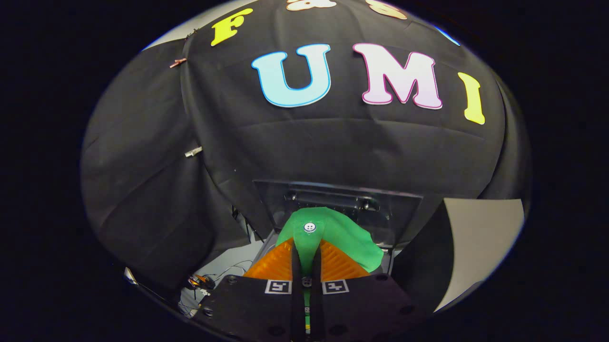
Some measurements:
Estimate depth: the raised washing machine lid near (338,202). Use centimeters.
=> Close to 33.2 centimeters.
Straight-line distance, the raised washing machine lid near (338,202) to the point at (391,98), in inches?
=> It's about 21.6 inches.
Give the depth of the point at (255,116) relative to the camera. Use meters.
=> Looks like 0.716 meters.
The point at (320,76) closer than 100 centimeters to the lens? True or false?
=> true
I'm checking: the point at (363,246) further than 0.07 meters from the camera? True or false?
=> true
